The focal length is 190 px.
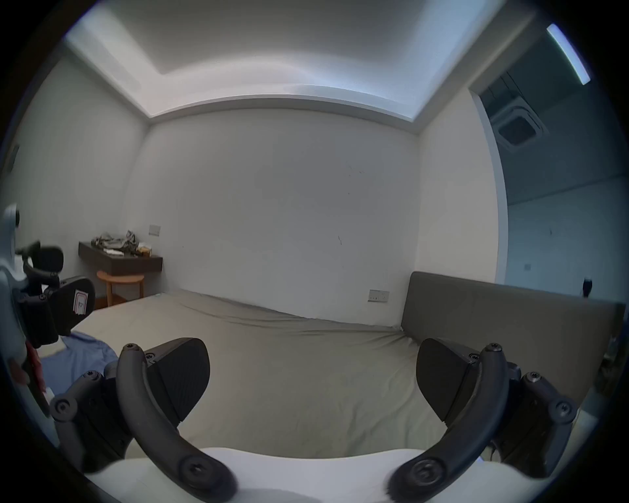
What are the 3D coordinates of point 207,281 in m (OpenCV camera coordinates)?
(-0.925, 0.259, 1.429)

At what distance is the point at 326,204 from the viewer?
1454 millimetres

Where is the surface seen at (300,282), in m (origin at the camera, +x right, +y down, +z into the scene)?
(-0.108, 0.240, 1.442)

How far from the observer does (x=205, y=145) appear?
144.0 centimetres

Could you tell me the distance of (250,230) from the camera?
1441mm

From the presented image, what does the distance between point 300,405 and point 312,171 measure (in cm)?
153.5

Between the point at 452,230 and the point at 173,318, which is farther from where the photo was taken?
the point at 452,230

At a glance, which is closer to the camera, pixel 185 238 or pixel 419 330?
pixel 419 330

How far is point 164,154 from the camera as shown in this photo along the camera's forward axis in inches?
56.26

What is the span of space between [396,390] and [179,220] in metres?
2.02

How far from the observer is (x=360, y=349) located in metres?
0.99

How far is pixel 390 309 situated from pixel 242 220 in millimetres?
1447

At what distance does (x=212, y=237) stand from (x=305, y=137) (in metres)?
1.20

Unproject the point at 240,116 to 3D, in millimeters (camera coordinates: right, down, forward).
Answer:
(-740, -1360, 1448)

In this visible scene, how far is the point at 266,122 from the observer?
145.2 cm

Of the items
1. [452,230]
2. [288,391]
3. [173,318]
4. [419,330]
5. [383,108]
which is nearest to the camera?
[288,391]

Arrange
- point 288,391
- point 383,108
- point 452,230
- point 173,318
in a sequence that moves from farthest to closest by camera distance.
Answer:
point 383,108 → point 452,230 → point 173,318 → point 288,391

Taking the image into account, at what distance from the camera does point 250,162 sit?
4.746 feet

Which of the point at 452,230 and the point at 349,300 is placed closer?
the point at 452,230

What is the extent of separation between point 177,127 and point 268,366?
2.50m

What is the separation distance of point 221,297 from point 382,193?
64.35 inches

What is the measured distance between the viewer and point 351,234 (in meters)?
1.45

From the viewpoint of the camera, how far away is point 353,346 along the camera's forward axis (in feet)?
3.31
